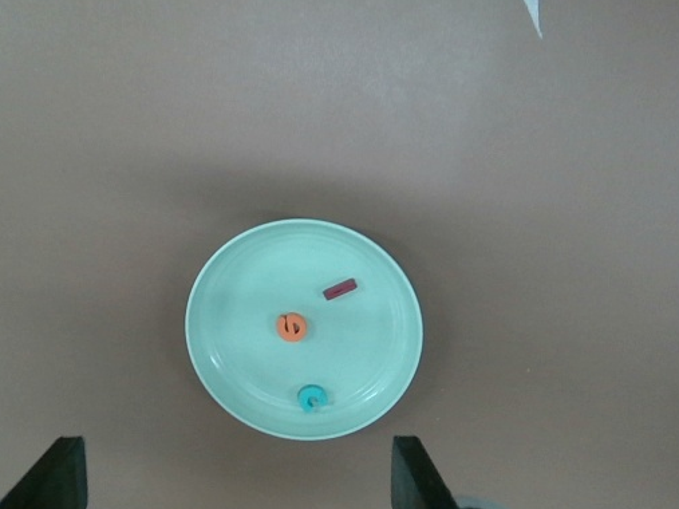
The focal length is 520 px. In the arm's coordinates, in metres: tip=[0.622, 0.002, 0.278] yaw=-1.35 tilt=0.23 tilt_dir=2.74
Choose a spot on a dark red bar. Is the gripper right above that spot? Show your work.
Dark red bar: at (344, 285)
Spot straight below the gripper: (304, 236)
Gap right in the image: about 0.033 m
Gap up in the image: about -0.042 m
Image right, in the arm's axes = (cos(yaw), sin(yaw)) = (cos(-1.35), sin(-1.35)) = (0.219, -0.976)
Image up, in the arm's axes = (-sin(yaw), cos(yaw)) = (0.976, 0.219)
Move = gap right * image right + gap up * image up = 0.033 * (0.219, -0.976) + (-0.042) * (0.976, 0.219) = (-0.034, -0.041) m
Goal = tip + move = (0.622, 0.002) + (-0.034, -0.041) = (0.588, -0.039) m
Length of the move = sqrt((-0.034)^2 + (-0.041)^2) = 0.053 m
Lined up (within 0.02 m)? 0.053 >= 0.02, so no
